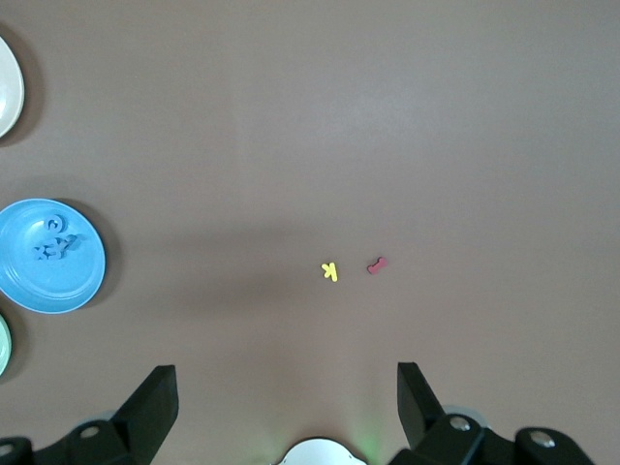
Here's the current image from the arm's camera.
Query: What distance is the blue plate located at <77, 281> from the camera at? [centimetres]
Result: I'd estimate 64.4 cm.
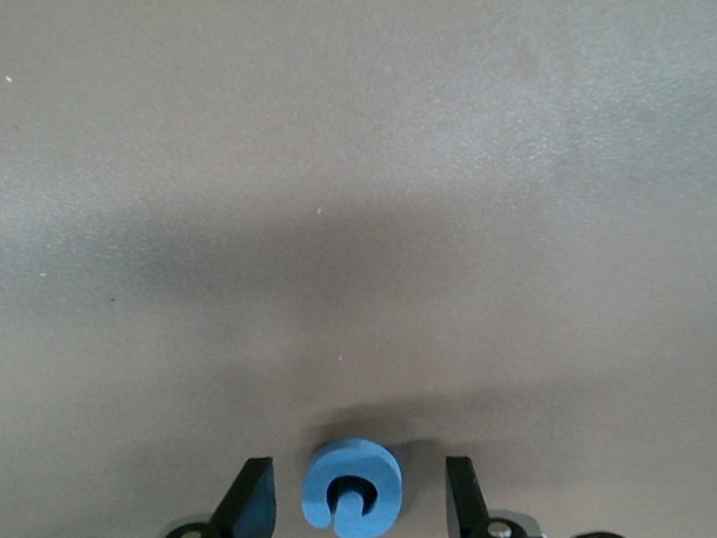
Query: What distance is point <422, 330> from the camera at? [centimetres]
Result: I'd estimate 16.3 cm.
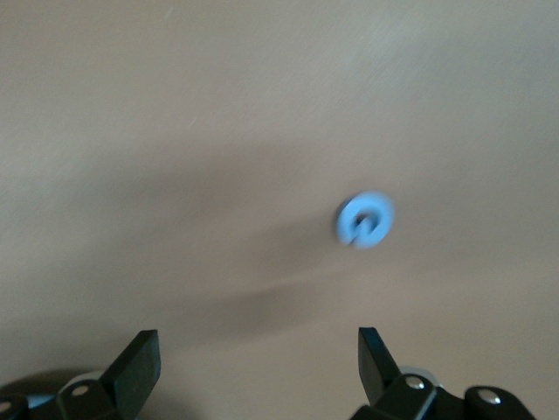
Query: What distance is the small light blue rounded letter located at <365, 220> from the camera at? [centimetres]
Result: I'd estimate 20.8 cm.
